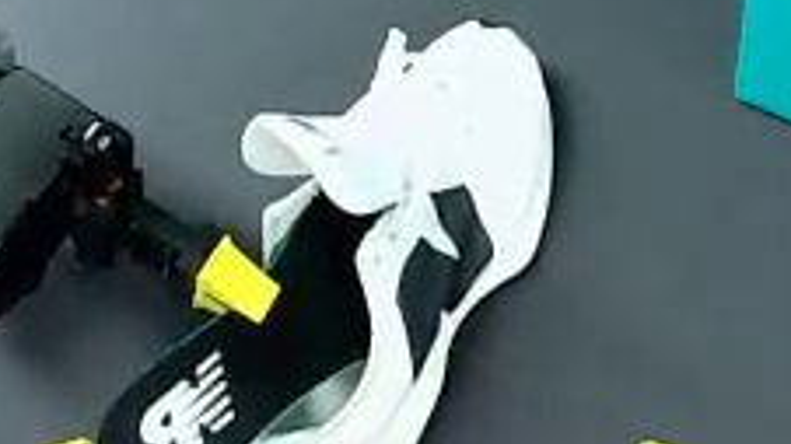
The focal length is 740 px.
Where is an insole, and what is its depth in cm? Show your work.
Location: (201, 403)
Opposite edges: (211, 321), (295, 405)
Apparent size = √((295 − 211)² + (405 − 321)²) = 119 px
Real size ≈ 5.7 cm
Distance = focal length × real size / apparent size = 740 × 5.7 / 119 = 35.4 cm
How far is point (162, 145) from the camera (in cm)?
57.2
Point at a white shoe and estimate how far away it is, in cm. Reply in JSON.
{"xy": [442, 152], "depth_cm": 38.8}
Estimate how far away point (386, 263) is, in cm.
35.6
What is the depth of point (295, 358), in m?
0.35
